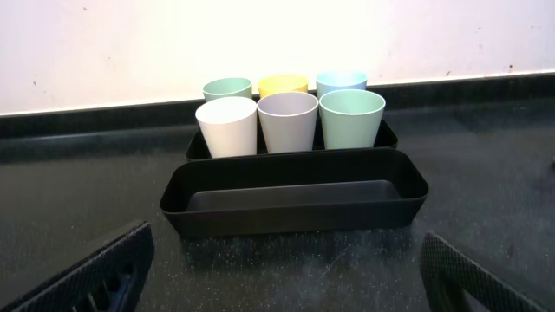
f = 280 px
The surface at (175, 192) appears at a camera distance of 0.317 metres.
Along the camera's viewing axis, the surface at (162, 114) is 0.516 metres out.
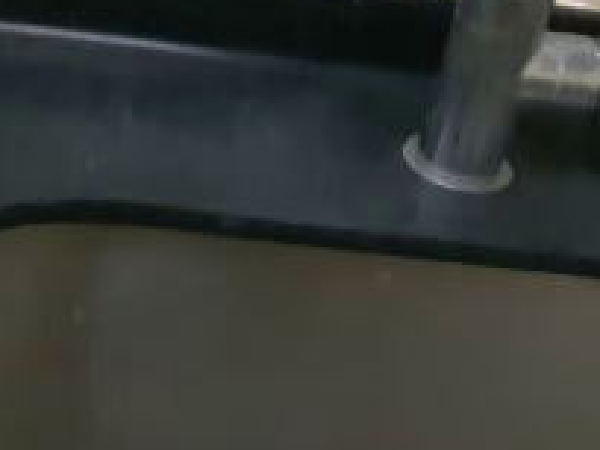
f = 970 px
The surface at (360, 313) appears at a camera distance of 0.393 metres.
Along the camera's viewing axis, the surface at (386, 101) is 0.459 metres out.
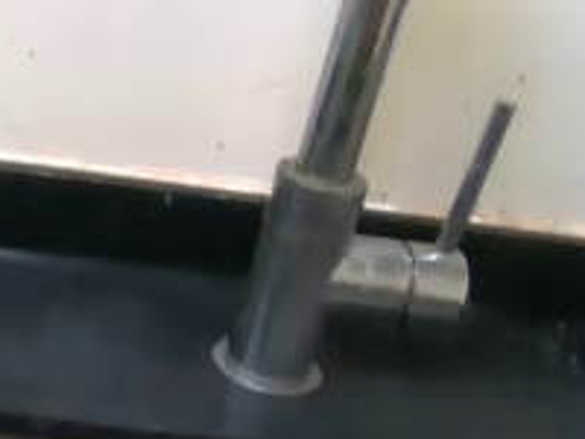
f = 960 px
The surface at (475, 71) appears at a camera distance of 0.499 metres.
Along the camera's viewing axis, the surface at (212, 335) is 0.439 metres out.
